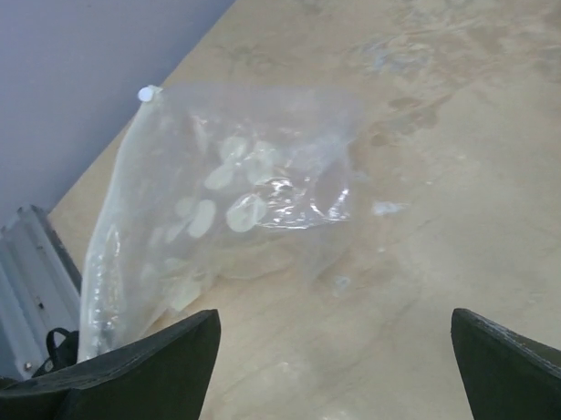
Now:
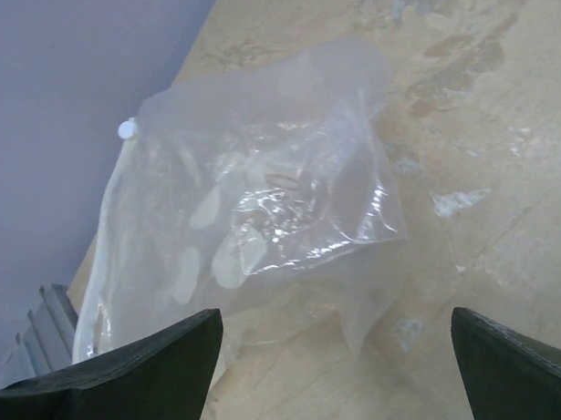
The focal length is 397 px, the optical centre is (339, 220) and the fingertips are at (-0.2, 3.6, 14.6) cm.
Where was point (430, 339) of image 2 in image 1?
[353, 291]
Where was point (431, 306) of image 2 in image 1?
[358, 270]
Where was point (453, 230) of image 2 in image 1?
[381, 225]
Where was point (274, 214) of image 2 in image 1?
[276, 191]
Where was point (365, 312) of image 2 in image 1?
[316, 267]
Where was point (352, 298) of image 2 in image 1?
[312, 256]
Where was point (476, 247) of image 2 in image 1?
[393, 238]
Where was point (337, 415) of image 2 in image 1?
[281, 333]
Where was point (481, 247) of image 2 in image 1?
[395, 239]
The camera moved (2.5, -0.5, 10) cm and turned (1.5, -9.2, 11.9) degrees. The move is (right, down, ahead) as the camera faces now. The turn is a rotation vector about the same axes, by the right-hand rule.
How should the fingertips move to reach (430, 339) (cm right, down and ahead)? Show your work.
Match in image 1: (353, 291)
Lens distortion: small
With the camera's turn undone = (353, 291) rotated by (-1.5, 9.2, -11.9) degrees = (434, 292)
Shift in y = 292 − 339 = -47 px
Pixels from centre = 292 − 220 = 72 px
Depth = (focal length × move down − pixels from centre × move ahead) ÷ shift = (397 × (-0.5) − 72 × 10) ÷ (-47) = (-198.5 − 720) ÷ (-47) = -918.5 ÷ (-47) = 19.5 cm
Right of the camera = (x − centre x) × depth ÷ focal length = (430 − 339) × 19.5 ÷ 397 = 4.5 cm
Down from the camera = (y − centre y) × depth ÷ focal length = (339 − 220) × 19.5 ÷ 397 = 5.8 cm
From the fingertips = (right, down, depth) − fingertips = (4.5, 5.8, 19.5) − (-0.2, 3.6, 14.6) = (4.7, 2.2, 4.9) cm
Between the fingers? no
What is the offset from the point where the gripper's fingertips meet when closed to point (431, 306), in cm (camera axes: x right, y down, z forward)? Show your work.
Match in image 1: (358, 270)
Lens distortion: small
With the camera's turn undone = (358, 270) rotated by (-1.5, 9.2, -11.9) degrees = (434, 270)
Shift in y = 270 − 306 = -36 px
Pixels from centre = 270 − 220 = 50 px
Depth = (focal length × move down − pixels from centre × move ahead) ÷ shift = (397 × (-0.5) − 50 × 10) ÷ (-36) = (-198.5 − 500) ÷ (-36) = -698.5 ÷ (-36) = 19.4 cm
Right of the camera = (x − centre x) × depth ÷ focal length = (431 − 339) × 19.4 ÷ 397 = 4.5 cm
Down from the camera = (y − centre y) × depth ÷ focal length = (306 − 220) × 19.4 ÷ 397 = 4.2 cm
From the fingertips = (right, down, depth) − fingertips = (4.5, 4.2, 19.4) − (-0.2, 3.6, 14.6) = (4.7, 0.6, 4.8) cm
Between the fingers? no
